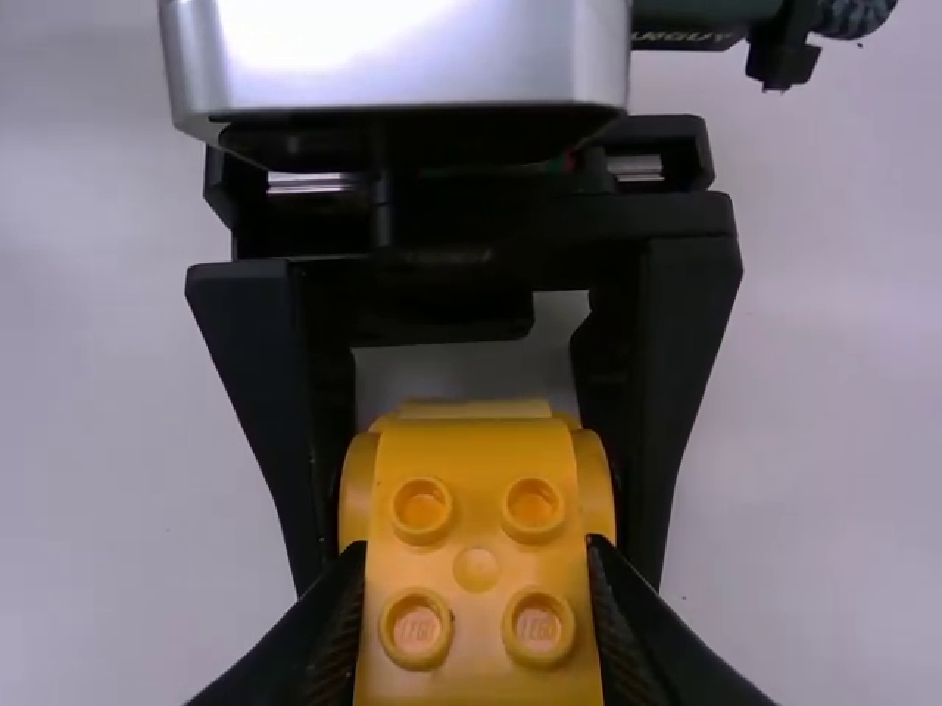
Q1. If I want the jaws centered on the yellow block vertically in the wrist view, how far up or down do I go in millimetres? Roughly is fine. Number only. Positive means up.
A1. +15

